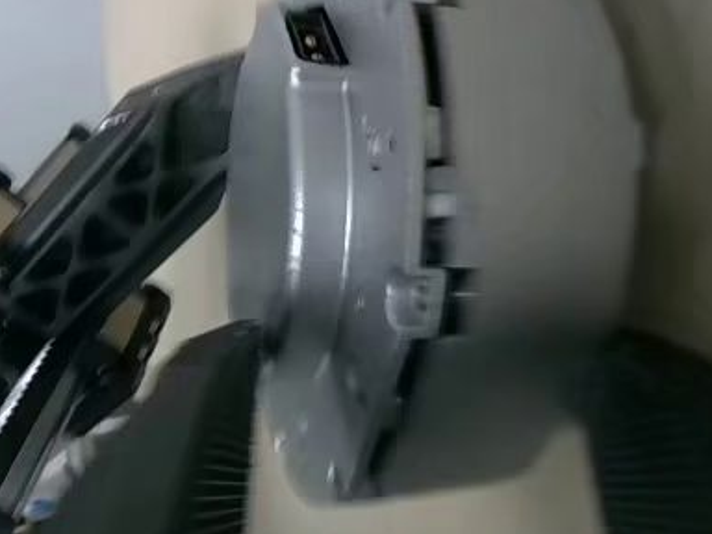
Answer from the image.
[INFO] the motor housing at (523, 186) camera range (mm): 80
[INFO] the surface at (566, 249) camera depth (mm): 82
[INFO] farther from lens, the surface at (32, 282) or the surface at (466, 158): surface at (32, 282)
